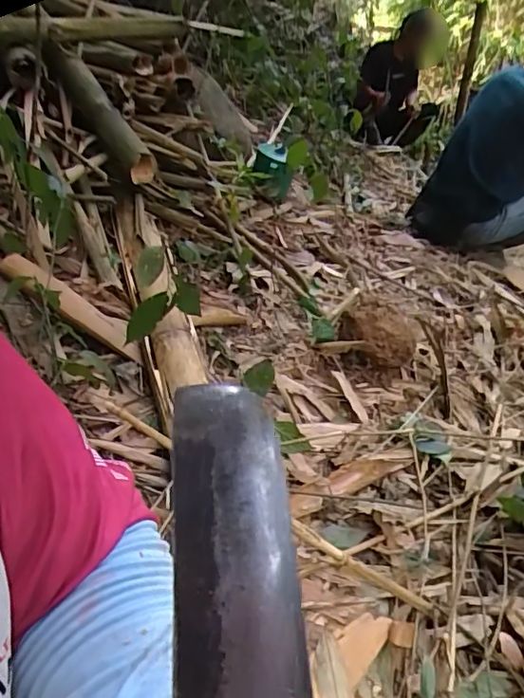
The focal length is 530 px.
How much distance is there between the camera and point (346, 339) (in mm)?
1069

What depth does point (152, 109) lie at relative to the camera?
1415 millimetres

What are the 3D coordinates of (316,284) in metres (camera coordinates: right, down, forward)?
(0.134, -0.160, 1.312)

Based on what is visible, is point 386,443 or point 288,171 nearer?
point 386,443

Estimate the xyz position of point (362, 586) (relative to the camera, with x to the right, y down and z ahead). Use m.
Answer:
(0.133, 0.315, 0.710)

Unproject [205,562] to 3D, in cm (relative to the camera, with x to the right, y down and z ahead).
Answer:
(-1.6, 6.0, 15.0)

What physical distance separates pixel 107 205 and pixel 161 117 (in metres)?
0.363

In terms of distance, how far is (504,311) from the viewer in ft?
4.791

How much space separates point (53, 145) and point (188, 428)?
126.6 cm

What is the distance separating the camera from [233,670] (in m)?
0.130

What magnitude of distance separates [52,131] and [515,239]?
164.9 cm

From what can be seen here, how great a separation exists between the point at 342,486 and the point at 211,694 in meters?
0.734

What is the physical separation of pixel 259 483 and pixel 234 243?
45.30 inches

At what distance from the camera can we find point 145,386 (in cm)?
88.1

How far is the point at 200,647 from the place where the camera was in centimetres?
13.7

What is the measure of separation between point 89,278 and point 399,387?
0.645m

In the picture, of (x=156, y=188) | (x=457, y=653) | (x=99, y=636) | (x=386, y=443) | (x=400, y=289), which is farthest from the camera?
(x=400, y=289)

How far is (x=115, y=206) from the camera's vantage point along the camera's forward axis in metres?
1.218

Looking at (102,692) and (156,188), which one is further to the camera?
(156,188)

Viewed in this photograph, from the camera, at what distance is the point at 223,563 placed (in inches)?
5.76

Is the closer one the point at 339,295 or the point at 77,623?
the point at 77,623

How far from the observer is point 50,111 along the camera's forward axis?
4.321 feet

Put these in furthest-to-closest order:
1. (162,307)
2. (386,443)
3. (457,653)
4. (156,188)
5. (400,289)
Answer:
(400,289) → (156,188) → (386,443) → (162,307) → (457,653)
